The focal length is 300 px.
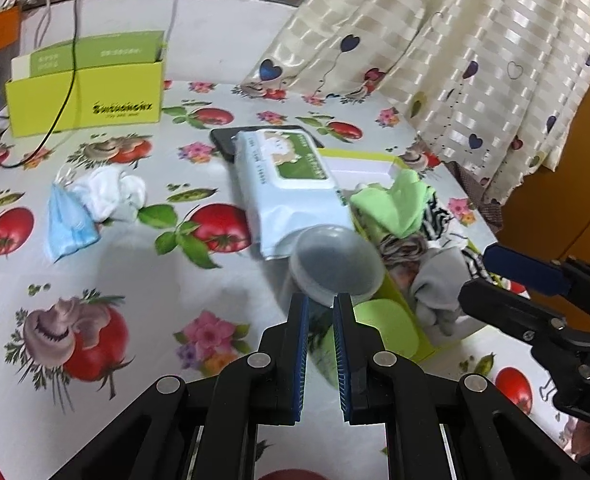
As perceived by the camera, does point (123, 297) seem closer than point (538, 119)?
Yes

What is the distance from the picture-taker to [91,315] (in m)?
0.186

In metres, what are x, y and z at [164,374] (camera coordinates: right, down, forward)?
(-0.092, 0.094, 0.176)

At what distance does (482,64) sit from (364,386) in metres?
0.872

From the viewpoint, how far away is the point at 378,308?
0.187 m

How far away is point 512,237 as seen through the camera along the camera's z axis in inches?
34.63

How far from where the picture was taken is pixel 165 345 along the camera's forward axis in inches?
7.54

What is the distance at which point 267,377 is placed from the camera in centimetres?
7.6

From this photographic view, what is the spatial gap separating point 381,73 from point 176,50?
0.446 m

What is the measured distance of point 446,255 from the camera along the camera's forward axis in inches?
9.59

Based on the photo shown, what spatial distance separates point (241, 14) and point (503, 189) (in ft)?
3.119

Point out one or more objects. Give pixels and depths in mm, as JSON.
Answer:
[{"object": "yellow-rimmed box", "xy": [367, 155], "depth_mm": 408}, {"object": "green cloth", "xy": [392, 204], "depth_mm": 290}]

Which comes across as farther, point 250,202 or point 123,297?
point 250,202

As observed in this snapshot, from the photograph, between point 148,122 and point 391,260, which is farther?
point 148,122

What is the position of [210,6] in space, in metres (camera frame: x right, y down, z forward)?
(-0.171, -0.434, 0.410)

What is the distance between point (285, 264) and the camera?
0.273 metres

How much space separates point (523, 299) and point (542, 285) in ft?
0.176

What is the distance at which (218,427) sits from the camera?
55 millimetres
